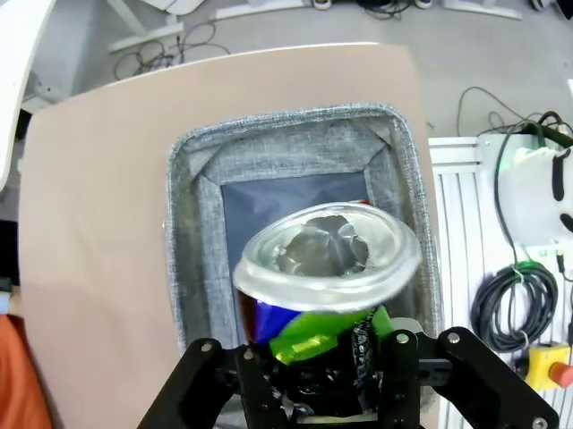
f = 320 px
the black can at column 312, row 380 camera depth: 93 mm.
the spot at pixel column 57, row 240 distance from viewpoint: 366 mm.
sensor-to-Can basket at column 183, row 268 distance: 310 mm.
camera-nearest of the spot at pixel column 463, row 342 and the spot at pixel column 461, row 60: The spot at pixel column 463, row 342.
